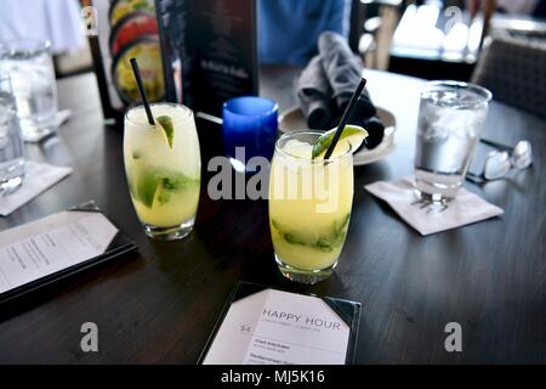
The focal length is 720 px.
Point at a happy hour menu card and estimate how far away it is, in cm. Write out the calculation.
Location: (280, 332)
Edge pixels: (215, 336), (351, 330)
Apparent size = √((351 − 215)² + (336 − 330)²) = 136 px
Physical size ≈ 12.3 cm
Depth = focal length × physical size / apparent size = 720 × 12.3 / 136 = 65.1 cm
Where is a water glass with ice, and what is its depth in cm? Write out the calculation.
Location: (448, 136)
Edge pixels: (432, 199), (460, 83)
Apparent size = √((460 − 432)² + (199 − 83)²) = 119 px
Physical size ≈ 13.8 cm
Depth = focal length × physical size / apparent size = 720 × 13.8 / 119 = 83.5 cm
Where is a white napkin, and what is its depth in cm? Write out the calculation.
Location: (432, 212)
Edge pixels: (364, 187), (501, 214)
Apparent size = √((501 − 364)² + (214 − 187)²) = 140 px
Physical size ≈ 15.8 cm
Depth = focal length × physical size / apparent size = 720 × 15.8 / 140 = 81.3 cm
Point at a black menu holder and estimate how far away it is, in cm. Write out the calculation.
Location: (334, 303)
Edge pixels: (222, 310), (359, 319)
Apparent size = √((359 − 222)² + (319 − 310)²) = 137 px
Physical size ≈ 12.8 cm
Depth = focal length × physical size / apparent size = 720 × 12.8 / 137 = 67.3 cm
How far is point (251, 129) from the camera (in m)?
0.86
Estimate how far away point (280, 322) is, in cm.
66.2
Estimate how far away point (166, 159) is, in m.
0.74
